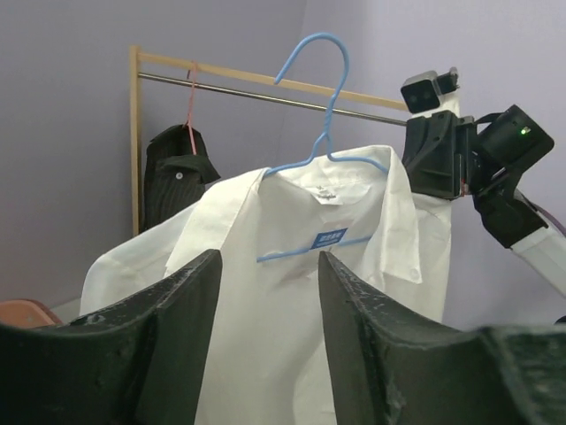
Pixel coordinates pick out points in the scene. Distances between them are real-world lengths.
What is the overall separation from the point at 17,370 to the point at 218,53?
36.05 inches

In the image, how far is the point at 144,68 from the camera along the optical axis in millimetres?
692

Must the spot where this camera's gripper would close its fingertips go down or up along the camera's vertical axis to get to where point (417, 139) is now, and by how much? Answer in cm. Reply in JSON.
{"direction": "up", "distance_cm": 10.7}

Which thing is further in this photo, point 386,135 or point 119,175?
point 386,135

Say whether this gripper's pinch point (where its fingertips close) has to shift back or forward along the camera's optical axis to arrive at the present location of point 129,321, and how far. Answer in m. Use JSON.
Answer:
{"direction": "back", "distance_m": 0.077}

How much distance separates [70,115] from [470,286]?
96.6 centimetres

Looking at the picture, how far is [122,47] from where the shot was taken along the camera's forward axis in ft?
2.215

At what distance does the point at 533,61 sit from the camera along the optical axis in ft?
2.248

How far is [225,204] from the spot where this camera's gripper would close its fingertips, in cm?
12.8

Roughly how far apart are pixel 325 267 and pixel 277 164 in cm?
107.2

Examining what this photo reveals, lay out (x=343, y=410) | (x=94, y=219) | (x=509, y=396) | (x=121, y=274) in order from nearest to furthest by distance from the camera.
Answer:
(x=509, y=396) < (x=343, y=410) < (x=121, y=274) < (x=94, y=219)

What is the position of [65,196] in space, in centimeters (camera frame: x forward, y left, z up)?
(72.7, 46.0, 4.0)

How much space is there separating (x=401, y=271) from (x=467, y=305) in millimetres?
676

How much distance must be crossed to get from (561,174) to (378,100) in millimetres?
417

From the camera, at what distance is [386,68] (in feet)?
2.888

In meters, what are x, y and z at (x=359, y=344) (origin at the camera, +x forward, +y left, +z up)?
(0.067, -0.015, -0.025)

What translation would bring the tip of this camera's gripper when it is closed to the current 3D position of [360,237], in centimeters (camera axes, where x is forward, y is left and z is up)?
(19.4, -7.7, -0.4)

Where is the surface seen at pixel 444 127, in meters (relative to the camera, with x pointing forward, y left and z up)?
(0.388, -0.184, 0.098)

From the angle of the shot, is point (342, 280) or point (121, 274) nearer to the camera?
point (342, 280)

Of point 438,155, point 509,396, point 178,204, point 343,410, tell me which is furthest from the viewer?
point 178,204

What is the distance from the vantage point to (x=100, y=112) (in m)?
0.701

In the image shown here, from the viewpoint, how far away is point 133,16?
2.187 ft

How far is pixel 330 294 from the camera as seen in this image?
106 mm

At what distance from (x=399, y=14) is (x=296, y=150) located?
45.9 cm

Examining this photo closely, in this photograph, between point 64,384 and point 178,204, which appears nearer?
point 64,384

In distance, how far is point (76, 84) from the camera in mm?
646

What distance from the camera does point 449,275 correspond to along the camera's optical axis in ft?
2.867
